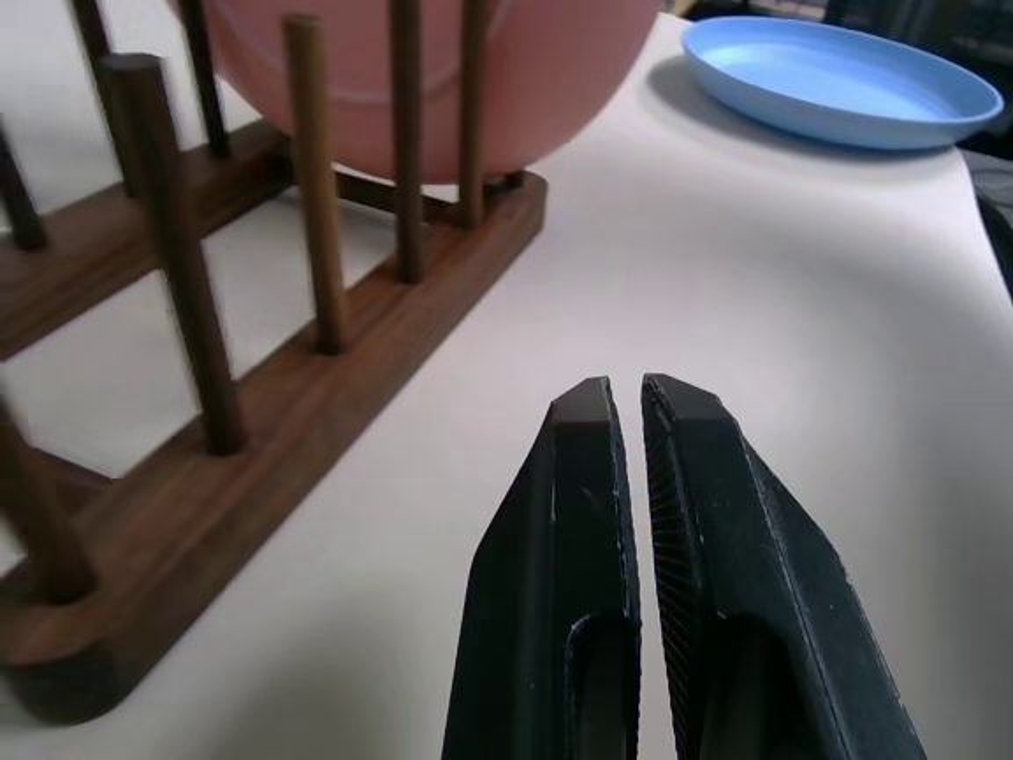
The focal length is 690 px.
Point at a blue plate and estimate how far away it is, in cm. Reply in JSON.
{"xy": [830, 80], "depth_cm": 46.4}
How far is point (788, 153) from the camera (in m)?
0.377
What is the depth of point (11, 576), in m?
0.117
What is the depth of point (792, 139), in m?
0.393
